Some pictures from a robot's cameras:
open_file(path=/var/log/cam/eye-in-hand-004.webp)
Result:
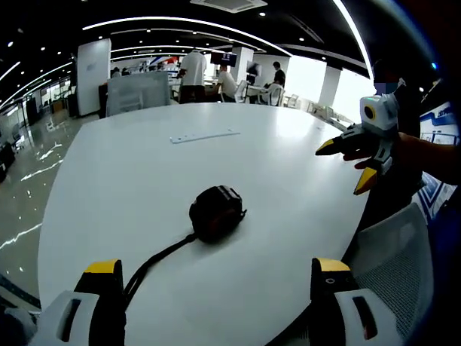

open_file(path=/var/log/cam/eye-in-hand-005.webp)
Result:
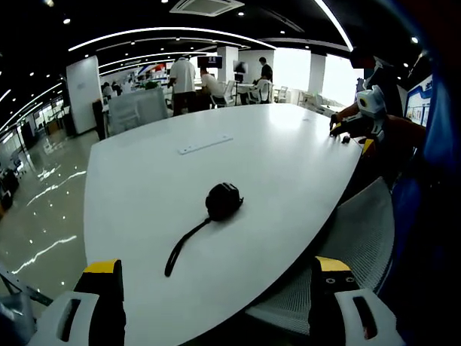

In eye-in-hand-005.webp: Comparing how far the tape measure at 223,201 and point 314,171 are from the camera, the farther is point 314,171.
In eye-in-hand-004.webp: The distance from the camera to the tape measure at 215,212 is 22.9 cm.
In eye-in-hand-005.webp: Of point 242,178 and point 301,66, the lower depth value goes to point 242,178.
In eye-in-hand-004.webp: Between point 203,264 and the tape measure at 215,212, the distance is 8.4 cm.
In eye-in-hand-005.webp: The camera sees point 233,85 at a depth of 353.6 cm.
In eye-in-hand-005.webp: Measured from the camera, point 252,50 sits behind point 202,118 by 387.9 cm.
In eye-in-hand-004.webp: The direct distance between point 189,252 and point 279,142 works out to 56.6 cm.
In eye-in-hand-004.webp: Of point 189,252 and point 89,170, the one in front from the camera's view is point 189,252.
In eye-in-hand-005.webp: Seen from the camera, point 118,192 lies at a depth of 44.6 cm.
